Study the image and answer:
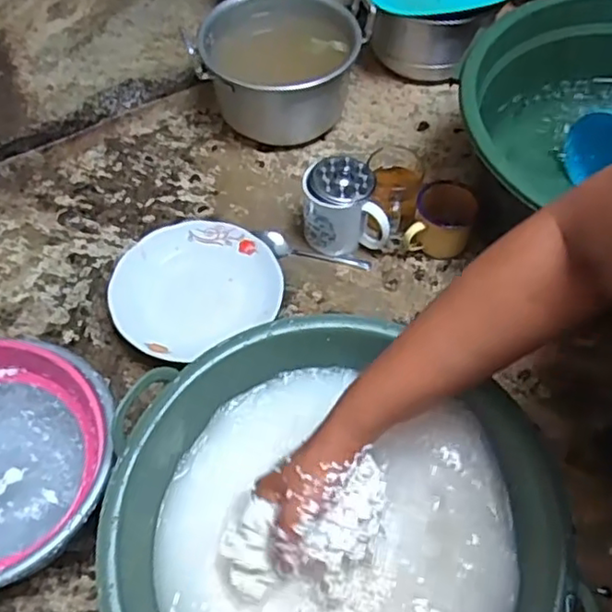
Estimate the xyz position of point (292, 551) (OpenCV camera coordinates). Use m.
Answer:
(-0.010, 0.184, 0.481)

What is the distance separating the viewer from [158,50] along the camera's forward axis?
1.008m

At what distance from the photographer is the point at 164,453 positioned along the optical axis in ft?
1.919

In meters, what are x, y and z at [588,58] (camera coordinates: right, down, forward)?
(0.370, -0.325, 0.844)

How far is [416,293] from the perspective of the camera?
78.4 cm

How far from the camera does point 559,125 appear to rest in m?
0.836

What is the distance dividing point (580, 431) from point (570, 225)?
368 mm

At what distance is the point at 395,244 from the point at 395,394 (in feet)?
1.245

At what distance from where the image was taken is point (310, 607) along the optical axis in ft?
1.751

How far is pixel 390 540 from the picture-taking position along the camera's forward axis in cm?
55.6

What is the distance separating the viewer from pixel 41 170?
0.888 meters

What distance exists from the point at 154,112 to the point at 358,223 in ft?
1.280

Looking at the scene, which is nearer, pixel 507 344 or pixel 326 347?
pixel 507 344

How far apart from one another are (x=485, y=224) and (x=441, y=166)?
0.433ft

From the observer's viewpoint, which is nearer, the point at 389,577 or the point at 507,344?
the point at 507,344

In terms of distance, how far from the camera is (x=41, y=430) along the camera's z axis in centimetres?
62.3

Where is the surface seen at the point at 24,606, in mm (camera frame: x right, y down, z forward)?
(-256, 273, 584)

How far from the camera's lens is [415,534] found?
556 mm

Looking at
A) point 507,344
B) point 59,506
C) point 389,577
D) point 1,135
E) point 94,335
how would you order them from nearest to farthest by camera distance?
point 507,344
point 389,577
point 59,506
point 94,335
point 1,135

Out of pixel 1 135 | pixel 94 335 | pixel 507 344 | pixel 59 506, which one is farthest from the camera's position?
pixel 1 135

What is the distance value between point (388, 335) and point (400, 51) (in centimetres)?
52.3

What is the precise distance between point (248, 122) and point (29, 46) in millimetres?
402

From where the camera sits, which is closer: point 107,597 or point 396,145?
point 107,597
